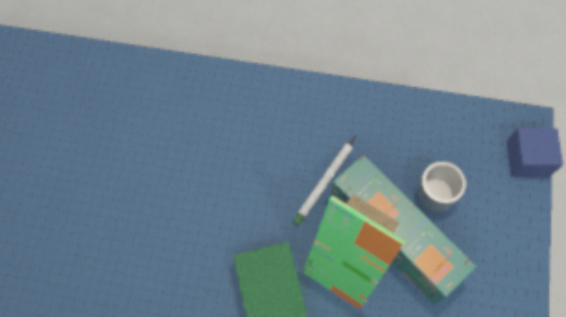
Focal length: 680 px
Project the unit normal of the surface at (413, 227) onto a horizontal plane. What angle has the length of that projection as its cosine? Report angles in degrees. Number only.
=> 90
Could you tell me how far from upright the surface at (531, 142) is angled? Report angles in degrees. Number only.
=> 90
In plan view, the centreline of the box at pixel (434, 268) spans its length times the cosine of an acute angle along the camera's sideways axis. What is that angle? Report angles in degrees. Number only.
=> 48
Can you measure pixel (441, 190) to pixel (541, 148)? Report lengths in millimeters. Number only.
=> 125
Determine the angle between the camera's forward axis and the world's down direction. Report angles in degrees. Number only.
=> 20
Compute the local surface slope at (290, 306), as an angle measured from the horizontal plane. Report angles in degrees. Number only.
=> 0
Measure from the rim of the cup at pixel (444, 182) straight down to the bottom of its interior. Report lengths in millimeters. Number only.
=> 47
